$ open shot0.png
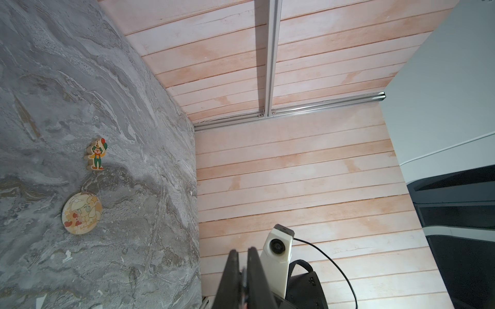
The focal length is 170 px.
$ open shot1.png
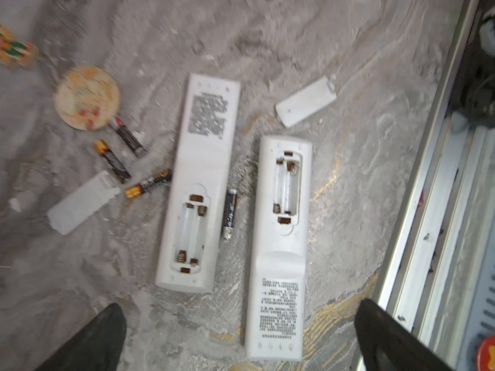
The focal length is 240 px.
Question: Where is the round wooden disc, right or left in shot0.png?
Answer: left

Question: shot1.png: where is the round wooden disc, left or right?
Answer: left

